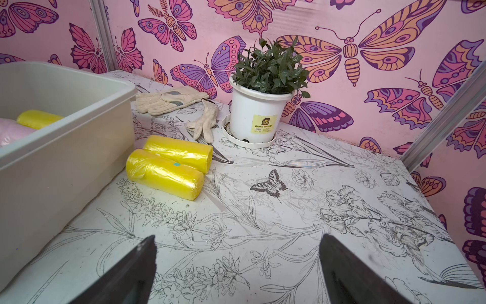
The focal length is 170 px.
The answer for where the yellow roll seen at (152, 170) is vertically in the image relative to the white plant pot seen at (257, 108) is down.
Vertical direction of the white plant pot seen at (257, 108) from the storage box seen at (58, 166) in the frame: up
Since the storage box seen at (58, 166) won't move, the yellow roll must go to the left in the image to meet it.
